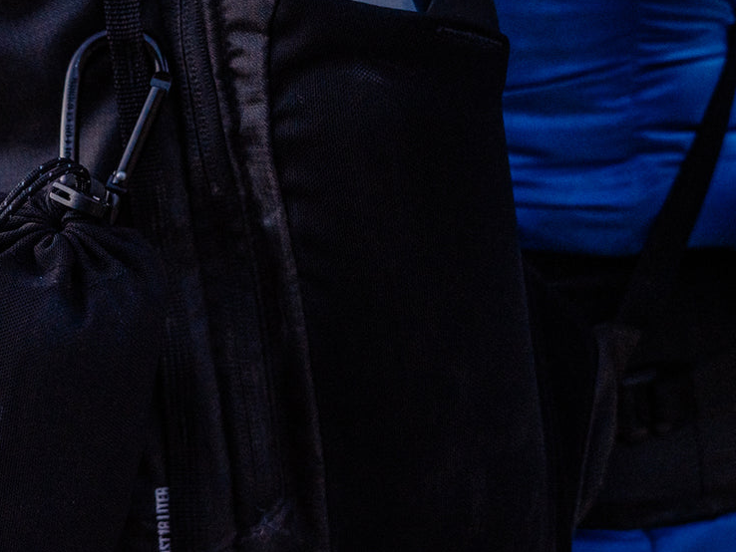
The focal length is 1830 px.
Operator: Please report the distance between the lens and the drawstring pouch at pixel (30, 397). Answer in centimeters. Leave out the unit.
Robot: 59.8
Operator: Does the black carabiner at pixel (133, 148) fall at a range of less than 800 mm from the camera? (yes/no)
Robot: yes
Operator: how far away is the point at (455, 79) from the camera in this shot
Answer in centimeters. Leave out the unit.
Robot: 60.3
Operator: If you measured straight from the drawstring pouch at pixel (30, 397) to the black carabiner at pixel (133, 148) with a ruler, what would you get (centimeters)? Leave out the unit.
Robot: 9.3
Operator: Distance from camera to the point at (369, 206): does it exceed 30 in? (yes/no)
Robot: no
